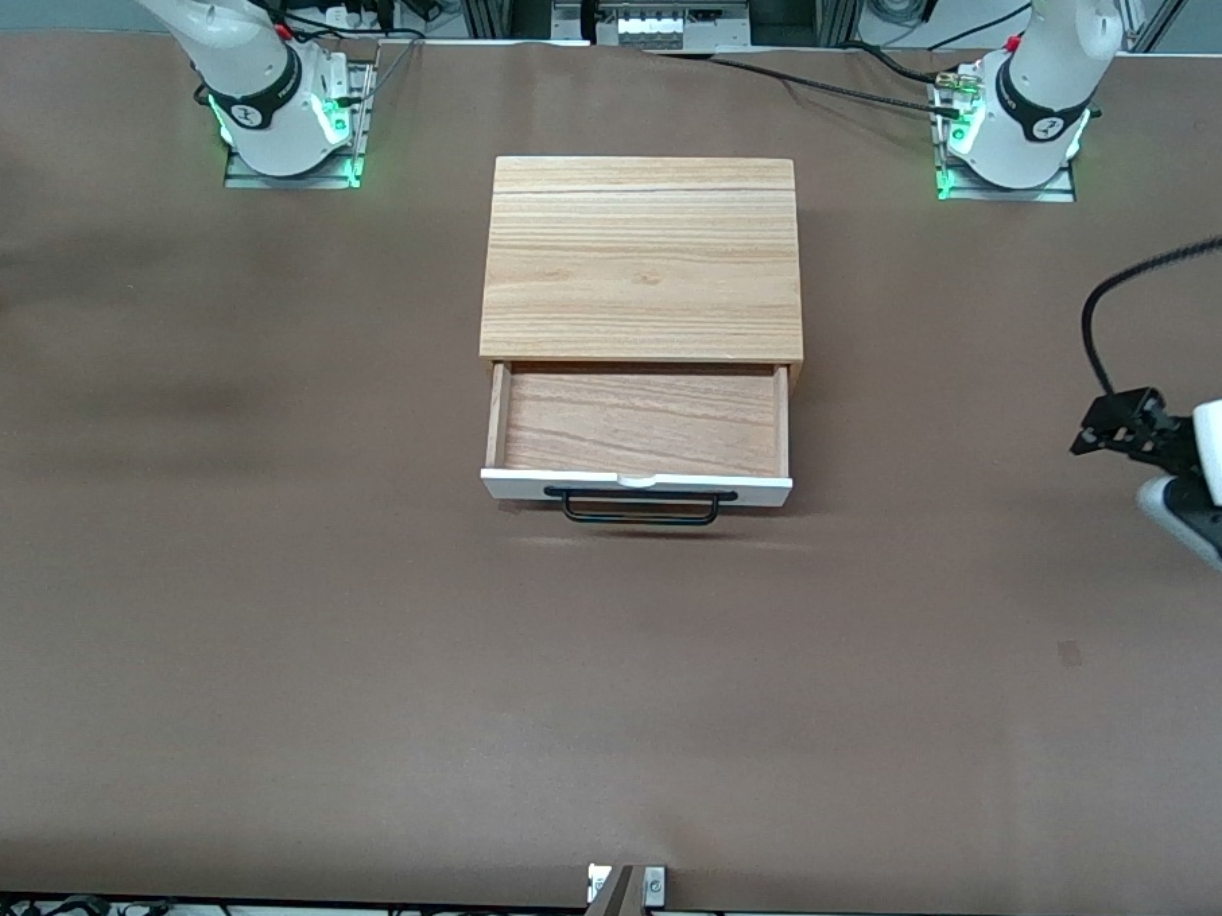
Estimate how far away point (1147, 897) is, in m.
0.96
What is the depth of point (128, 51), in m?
1.34
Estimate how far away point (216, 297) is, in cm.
121.1
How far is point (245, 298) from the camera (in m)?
1.21
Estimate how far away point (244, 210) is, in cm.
125.4
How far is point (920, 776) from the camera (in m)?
1.00
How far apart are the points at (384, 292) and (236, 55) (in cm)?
32.7
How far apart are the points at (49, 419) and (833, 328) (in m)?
1.04
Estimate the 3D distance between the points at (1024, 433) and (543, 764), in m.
0.73
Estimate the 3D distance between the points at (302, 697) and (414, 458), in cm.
31.9
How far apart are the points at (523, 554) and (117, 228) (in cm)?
76.2
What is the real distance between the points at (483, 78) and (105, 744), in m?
1.03
